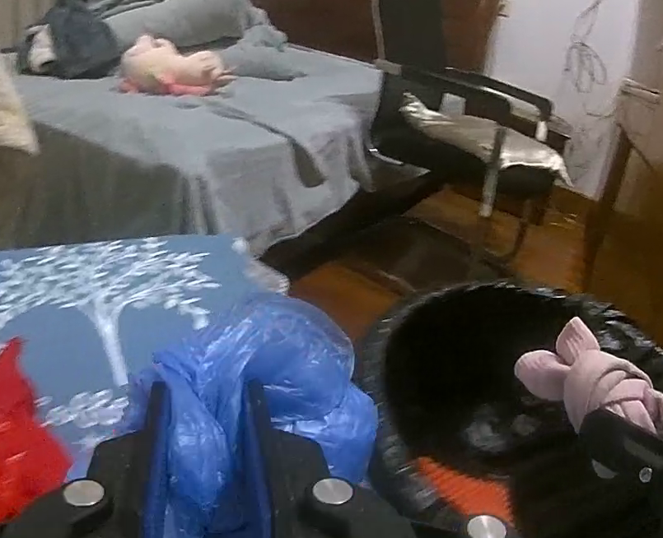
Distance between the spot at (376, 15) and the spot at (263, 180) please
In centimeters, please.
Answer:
approx. 62.3cm
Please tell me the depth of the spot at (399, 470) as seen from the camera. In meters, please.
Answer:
approx. 0.271m
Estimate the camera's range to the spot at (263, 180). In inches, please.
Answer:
approx. 42.2in
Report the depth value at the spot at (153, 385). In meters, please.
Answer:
approx. 0.111m
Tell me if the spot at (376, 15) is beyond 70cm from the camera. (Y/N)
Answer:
Y
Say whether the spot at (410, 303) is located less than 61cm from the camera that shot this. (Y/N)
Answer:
Y
